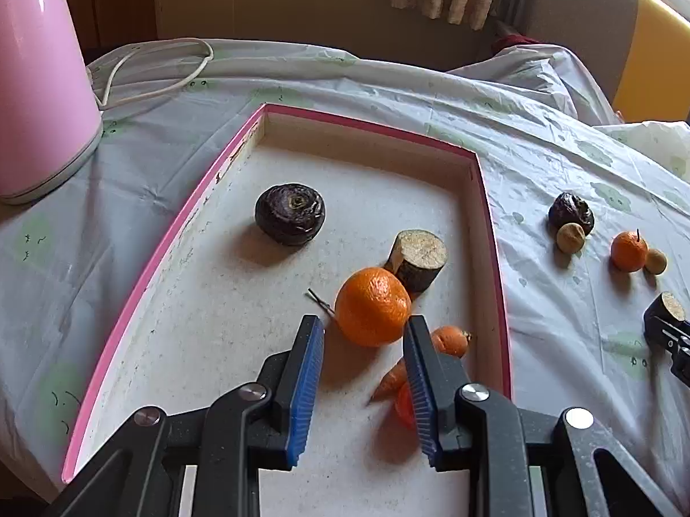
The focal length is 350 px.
To help a person at the camera spot the dark wrinkled fruit near 289,210, should I tell them it's right or left of the carrot near 448,339?
left

Which half of the frame is the worse place to drop a tool that must not touch the part of the pink-rimmed tray near 219,298, left or right?
left

If the carrot near 448,339 and the dark wrinkled fruit near 289,210 were accidentally swapped, on which side of the dark wrinkled fruit near 289,210 would the carrot near 448,339 then be, right or left?
left

